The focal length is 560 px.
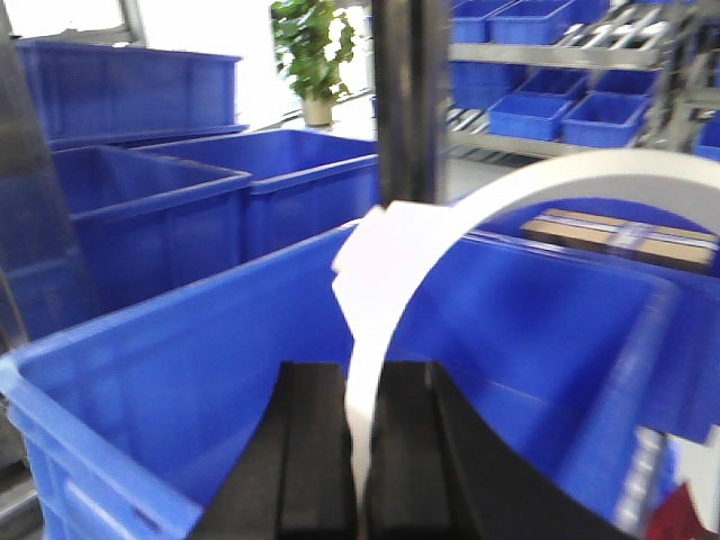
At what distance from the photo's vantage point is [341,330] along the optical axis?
62.1cm

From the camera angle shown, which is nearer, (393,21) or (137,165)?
(393,21)

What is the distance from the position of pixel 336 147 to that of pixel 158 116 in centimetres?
38.5

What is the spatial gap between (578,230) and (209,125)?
0.803m

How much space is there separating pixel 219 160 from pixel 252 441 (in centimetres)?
100.8

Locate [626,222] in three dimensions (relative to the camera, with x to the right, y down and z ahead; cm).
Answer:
(40.7, -4.4, 86.8)

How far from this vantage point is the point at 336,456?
88mm

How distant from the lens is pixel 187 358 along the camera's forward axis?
44.9 cm

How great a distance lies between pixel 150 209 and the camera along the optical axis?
0.624 meters

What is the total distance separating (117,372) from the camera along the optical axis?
400 millimetres

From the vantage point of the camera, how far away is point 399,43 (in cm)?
81.5

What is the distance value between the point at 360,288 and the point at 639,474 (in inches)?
19.27

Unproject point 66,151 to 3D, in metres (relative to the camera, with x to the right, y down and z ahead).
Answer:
(-0.518, -0.175, 0.993)

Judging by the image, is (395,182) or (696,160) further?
(395,182)

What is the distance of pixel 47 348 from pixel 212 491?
0.209m

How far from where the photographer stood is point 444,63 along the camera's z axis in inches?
32.90

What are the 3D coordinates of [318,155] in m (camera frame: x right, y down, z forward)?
(-0.085, -0.191, 1.125)

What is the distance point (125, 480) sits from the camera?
0.871 ft

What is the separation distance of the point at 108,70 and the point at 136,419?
2.926ft

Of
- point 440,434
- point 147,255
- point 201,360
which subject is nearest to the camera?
point 440,434

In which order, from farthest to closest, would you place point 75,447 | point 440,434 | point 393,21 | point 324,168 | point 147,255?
1. point 324,168
2. point 393,21
3. point 147,255
4. point 75,447
5. point 440,434

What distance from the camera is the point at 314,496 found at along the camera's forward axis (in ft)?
0.263

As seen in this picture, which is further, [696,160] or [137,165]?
[137,165]
